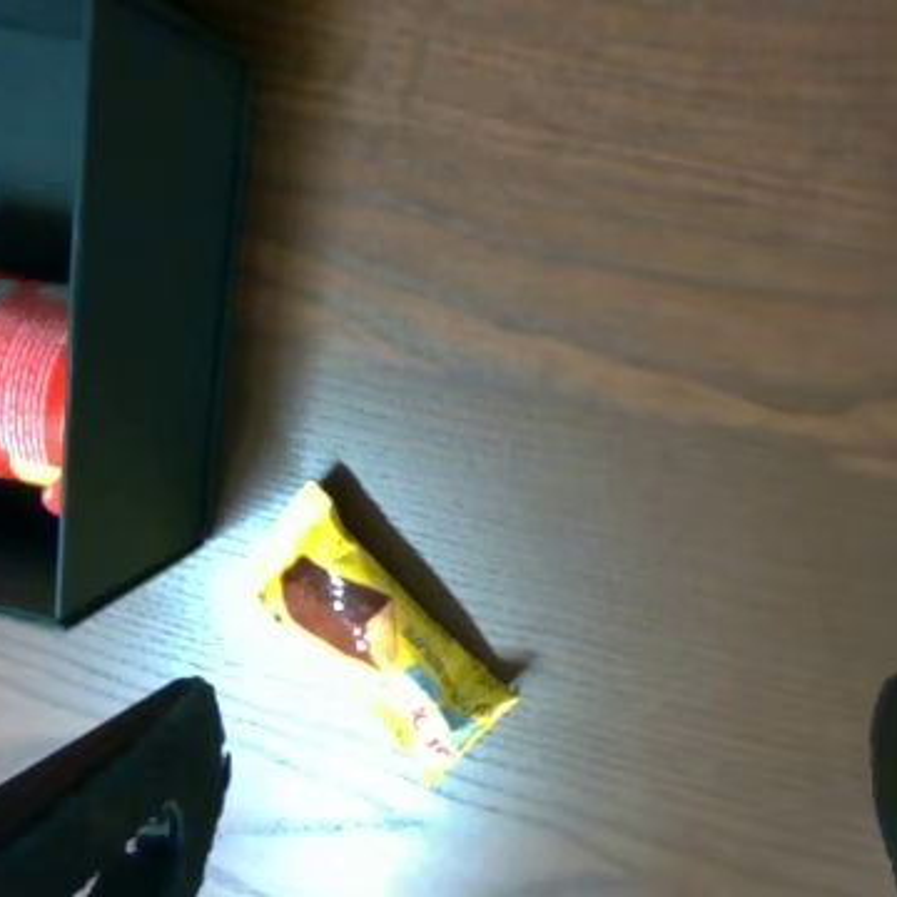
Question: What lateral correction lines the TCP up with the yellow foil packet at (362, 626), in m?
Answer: left 0.063 m

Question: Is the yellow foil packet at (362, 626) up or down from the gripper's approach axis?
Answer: down

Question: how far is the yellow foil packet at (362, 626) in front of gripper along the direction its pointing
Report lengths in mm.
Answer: 162 mm

